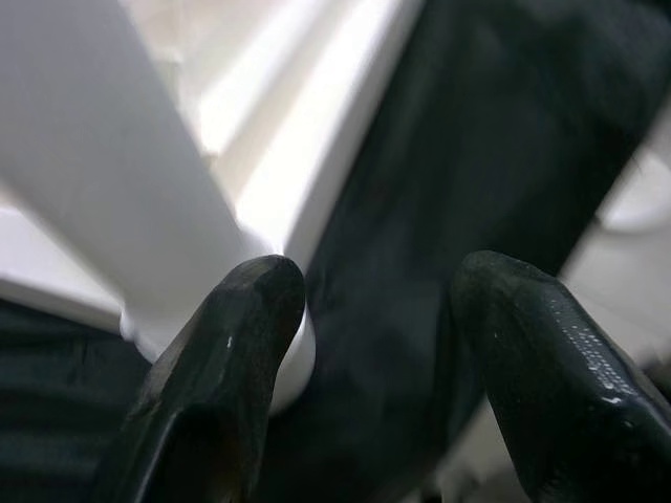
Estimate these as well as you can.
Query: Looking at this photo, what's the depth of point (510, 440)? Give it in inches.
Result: 2.9 in.
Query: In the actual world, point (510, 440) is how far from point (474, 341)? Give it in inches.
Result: 0.7 in.
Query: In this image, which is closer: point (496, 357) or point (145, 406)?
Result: Point (145, 406).
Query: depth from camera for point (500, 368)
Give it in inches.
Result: 3.0 in.
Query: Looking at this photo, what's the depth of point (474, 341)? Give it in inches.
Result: 3.4 in.
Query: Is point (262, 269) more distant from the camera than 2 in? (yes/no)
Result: Yes.
